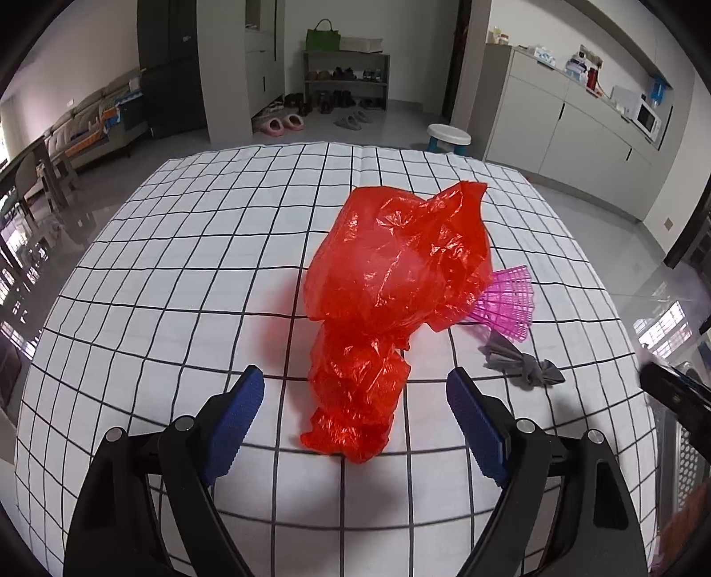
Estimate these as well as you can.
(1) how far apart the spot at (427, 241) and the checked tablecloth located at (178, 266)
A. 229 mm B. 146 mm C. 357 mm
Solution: A
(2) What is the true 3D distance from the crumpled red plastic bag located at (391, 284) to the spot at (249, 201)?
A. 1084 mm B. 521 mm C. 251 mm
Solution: C
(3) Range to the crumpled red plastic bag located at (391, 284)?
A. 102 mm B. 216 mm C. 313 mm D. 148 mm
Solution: A
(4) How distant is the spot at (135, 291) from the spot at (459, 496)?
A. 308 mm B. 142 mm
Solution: A
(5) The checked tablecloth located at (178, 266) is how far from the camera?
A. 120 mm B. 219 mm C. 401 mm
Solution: B
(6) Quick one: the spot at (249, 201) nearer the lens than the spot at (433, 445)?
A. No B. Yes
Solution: A
